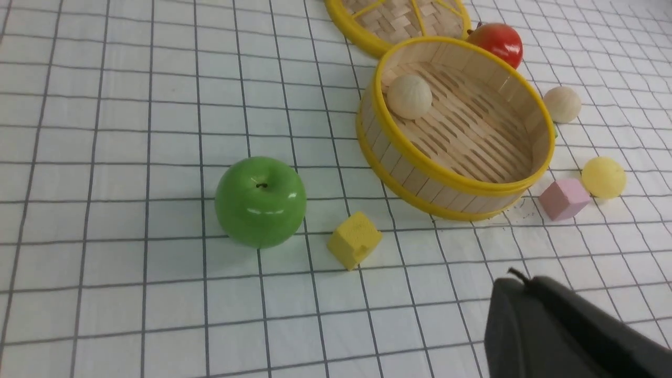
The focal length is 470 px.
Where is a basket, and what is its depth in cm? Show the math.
Position in the image: (460, 159)
Endpoints: (382, 58), (519, 196)
Apparent span = sqrt((519 - 382)^2 + (196 - 58)^2) = 194 px
Real span: about 21.4 cm
Depth = focal length * real span / apparent span = 470 * 21.4 / 194 = 51.8 cm
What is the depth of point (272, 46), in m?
0.60
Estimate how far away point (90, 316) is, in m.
0.38
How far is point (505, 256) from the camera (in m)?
0.52
